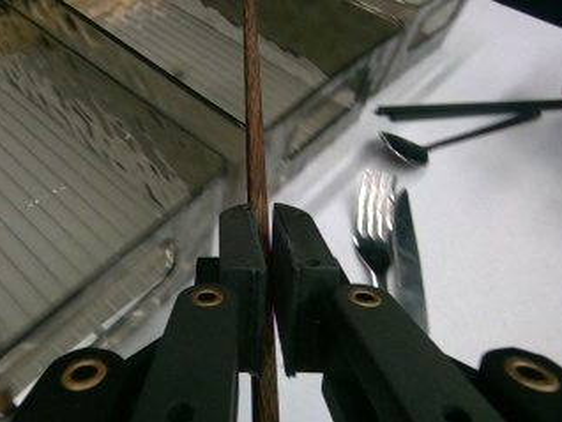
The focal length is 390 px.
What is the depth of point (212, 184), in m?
0.150
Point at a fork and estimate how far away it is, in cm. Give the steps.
Location: (372, 232)
Opposite edges: (354, 228), (391, 230)
Span in pixels = sqrt((391 - 354)^2 + (230 - 228)^2) = 37 px
Physical span: about 2.3 cm
Distance = focal length * physical span / span in pixels = 390 * 2.3 / 37 = 24.2 cm
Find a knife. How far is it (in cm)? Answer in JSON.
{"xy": [405, 288], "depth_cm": 21.3}
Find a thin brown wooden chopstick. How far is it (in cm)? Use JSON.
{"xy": [262, 406], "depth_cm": 7.8}
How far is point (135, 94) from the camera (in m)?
0.178
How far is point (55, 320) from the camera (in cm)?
11.8
